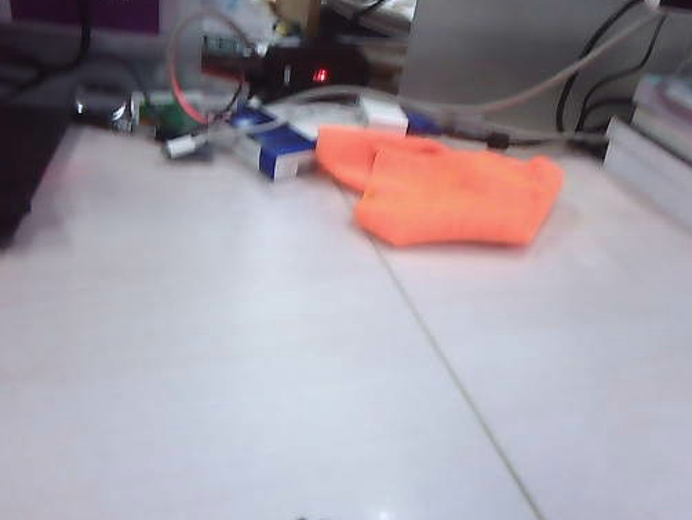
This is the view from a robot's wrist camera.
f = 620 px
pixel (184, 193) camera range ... 0.481m
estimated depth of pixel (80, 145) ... 0.523m
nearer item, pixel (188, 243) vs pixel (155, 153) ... Pixel (188, 243)
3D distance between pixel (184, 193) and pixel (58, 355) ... 0.190m
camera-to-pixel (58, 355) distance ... 0.319m
